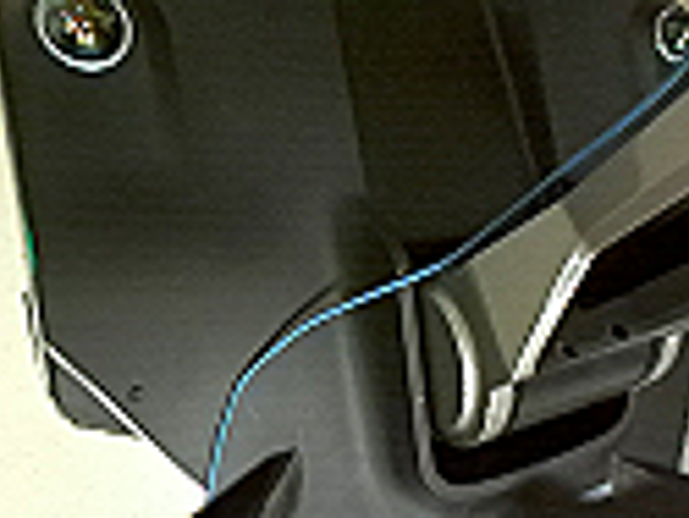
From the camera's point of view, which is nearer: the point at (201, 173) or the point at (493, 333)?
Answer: The point at (493, 333) is closer to the camera.
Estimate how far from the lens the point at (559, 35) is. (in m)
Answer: Close to 0.462 m.
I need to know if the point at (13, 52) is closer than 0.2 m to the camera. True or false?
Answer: false
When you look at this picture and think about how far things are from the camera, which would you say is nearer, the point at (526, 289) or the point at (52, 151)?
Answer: It's the point at (526, 289).
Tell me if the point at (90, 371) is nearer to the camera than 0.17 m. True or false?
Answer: false
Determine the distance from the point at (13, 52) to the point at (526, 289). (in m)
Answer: Best guess: 0.344 m.
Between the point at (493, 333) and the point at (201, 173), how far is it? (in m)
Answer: About 0.221 m apart.
